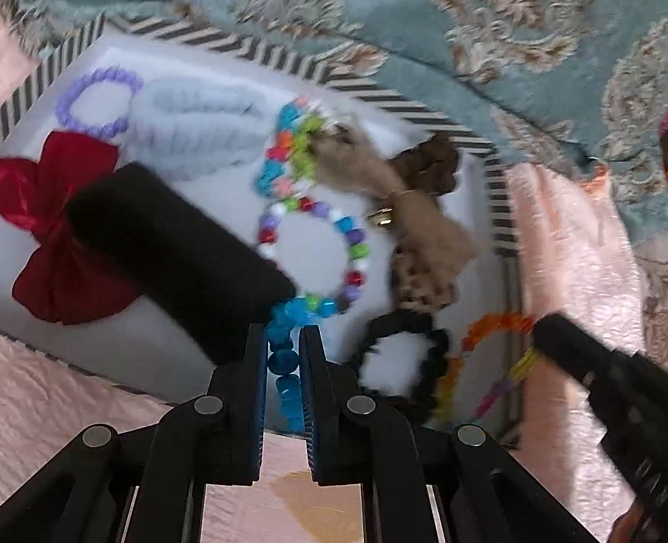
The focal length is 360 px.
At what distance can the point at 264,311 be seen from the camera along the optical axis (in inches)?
6.09

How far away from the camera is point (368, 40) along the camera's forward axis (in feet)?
0.88

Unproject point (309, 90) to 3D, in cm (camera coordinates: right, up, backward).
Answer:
(-1.5, 13.2, -24.1)

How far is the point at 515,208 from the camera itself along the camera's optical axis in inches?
11.01

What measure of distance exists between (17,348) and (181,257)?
9.8 centimetres

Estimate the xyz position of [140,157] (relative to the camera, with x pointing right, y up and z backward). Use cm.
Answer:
(-9.7, 5.8, -15.8)

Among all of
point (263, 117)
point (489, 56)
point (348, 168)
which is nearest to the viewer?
point (263, 117)

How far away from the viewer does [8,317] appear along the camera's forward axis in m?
0.12

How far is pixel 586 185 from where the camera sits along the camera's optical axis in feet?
1.34

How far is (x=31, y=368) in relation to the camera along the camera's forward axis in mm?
119

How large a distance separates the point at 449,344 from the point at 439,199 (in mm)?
110

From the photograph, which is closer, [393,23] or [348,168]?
[348,168]

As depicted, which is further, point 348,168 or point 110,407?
point 348,168

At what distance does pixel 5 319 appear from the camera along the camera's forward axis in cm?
12.0

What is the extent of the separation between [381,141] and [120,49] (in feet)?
0.71

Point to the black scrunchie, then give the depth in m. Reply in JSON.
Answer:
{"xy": [401, 357], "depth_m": 0.196}

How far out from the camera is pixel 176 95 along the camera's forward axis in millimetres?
155

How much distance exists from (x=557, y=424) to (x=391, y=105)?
25.5cm
